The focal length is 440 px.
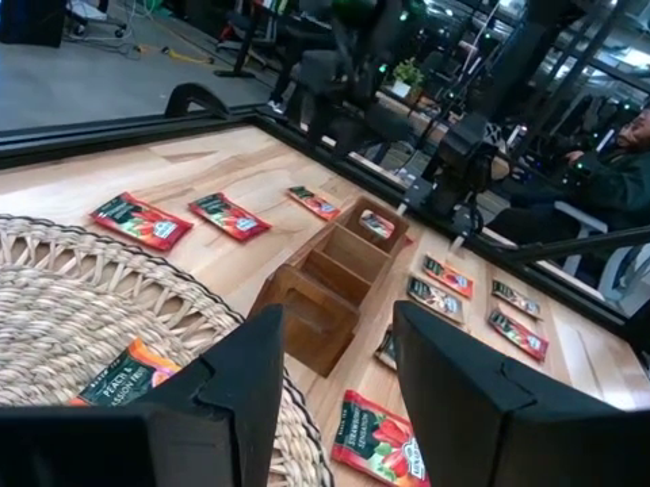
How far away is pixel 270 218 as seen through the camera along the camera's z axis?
0.52m

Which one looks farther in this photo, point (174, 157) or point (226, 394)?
point (174, 157)

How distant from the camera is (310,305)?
32.7cm

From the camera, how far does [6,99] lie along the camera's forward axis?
2221mm

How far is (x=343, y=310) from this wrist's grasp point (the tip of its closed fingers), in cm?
21.2

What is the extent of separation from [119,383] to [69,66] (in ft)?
11.31

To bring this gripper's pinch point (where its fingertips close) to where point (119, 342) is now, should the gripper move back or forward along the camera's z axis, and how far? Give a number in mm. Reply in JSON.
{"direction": "forward", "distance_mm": 158}

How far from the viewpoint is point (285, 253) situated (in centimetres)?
46.8

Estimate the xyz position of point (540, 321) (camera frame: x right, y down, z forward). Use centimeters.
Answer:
(30.0, 10.9, 62.4)

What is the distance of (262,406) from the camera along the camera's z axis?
7.4cm

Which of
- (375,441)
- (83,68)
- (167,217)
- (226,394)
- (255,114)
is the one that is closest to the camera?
(226,394)

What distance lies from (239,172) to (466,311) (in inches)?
13.54

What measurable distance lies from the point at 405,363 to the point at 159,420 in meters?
0.07

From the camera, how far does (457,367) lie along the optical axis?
2.89 inches

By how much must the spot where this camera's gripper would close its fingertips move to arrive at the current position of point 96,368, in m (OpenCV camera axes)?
(-0.136, 0.052, 0.135)

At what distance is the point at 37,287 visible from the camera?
10.79 inches

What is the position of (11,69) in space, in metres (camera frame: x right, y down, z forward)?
(-1.896, -1.053, 2.538)

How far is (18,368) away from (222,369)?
220 millimetres

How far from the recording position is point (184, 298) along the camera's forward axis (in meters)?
0.33

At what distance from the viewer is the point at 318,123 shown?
582mm

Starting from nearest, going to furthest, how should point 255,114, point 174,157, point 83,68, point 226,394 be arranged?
point 226,394
point 174,157
point 255,114
point 83,68

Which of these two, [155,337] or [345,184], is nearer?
[155,337]

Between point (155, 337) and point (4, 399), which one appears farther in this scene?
point (155, 337)

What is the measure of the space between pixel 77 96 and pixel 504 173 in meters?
2.75

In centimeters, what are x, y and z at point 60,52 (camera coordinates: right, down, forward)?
(-196.1, -141.9, 313.2)

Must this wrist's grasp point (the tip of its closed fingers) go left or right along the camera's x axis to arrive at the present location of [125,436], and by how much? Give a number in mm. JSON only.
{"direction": "left", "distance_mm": 20}
